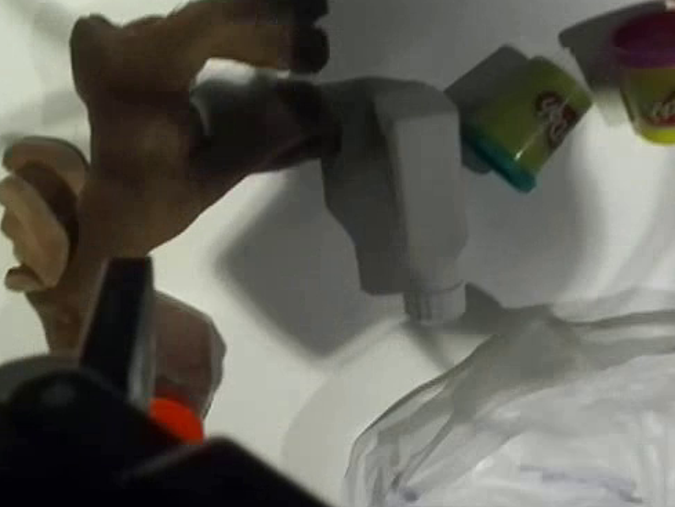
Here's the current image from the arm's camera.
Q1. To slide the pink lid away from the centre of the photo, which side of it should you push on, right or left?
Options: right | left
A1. left

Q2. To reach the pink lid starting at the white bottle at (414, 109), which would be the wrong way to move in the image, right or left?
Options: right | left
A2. left

